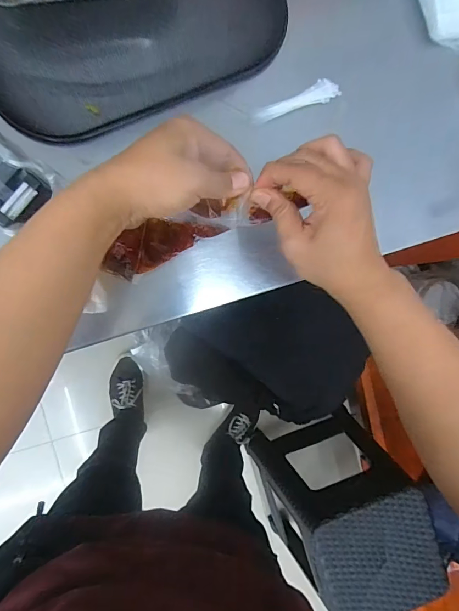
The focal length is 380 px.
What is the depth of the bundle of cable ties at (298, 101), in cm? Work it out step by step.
Endpoints: (258, 123), (336, 84)
Physical size ≈ 9.8 cm
Size in the image = √((336 − 258)² + (123 − 84)²) = 87 px
Depth = focal length × physical size ÷ size in the image = 380 × 9.8 ÷ 87 = 42.8 cm
